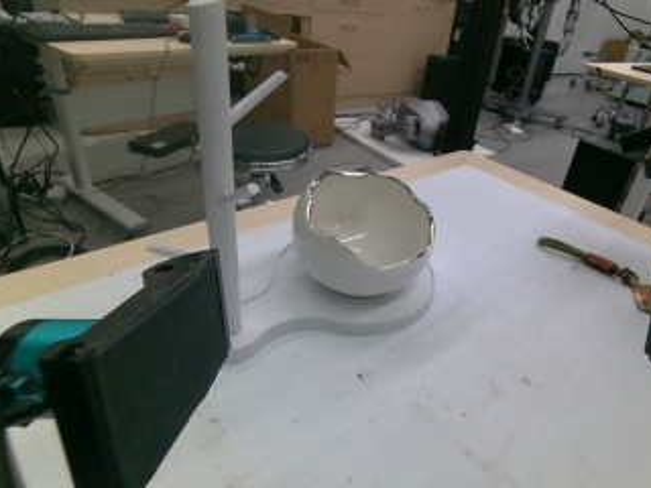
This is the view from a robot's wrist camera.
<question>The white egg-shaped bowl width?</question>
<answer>133 mm</answer>
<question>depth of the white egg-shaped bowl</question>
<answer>466 mm</answer>
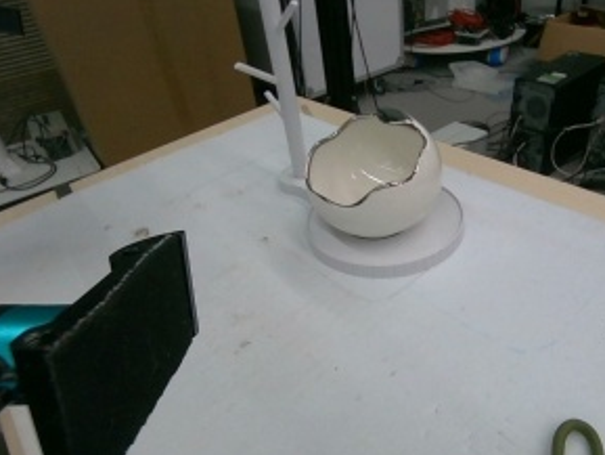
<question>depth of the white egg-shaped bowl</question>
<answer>487 mm</answer>
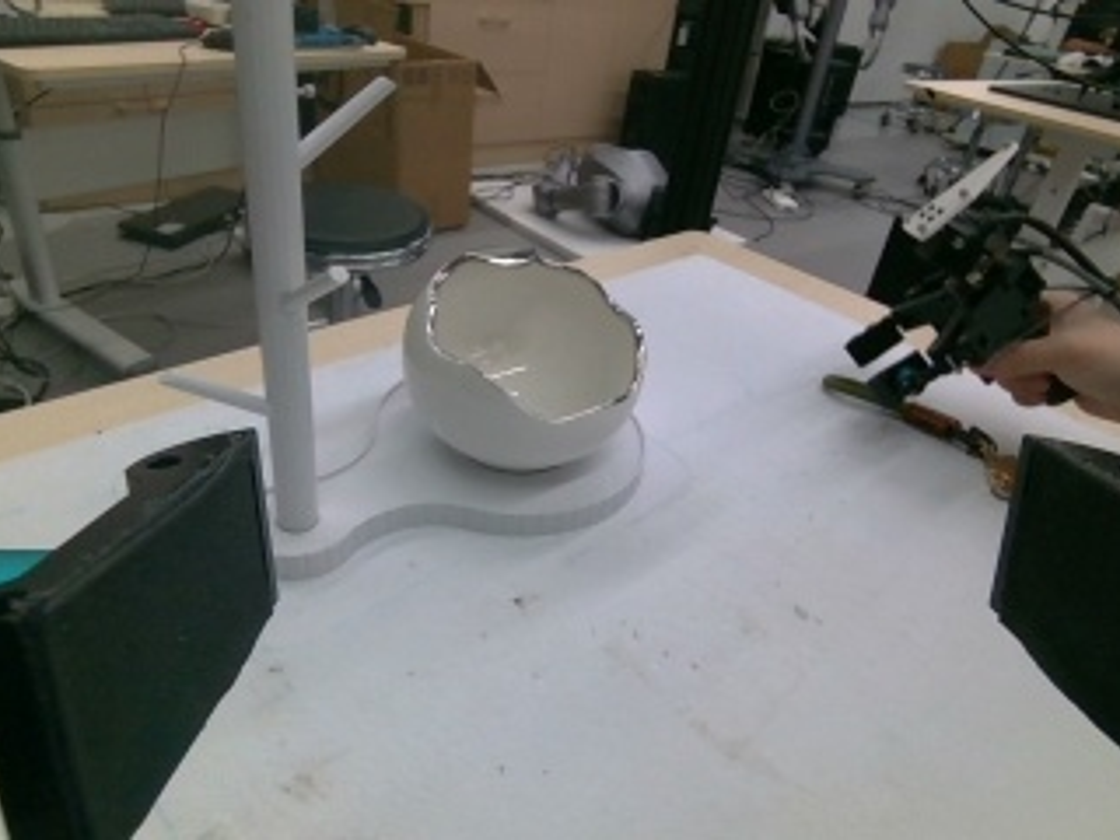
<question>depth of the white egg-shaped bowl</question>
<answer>470 mm</answer>
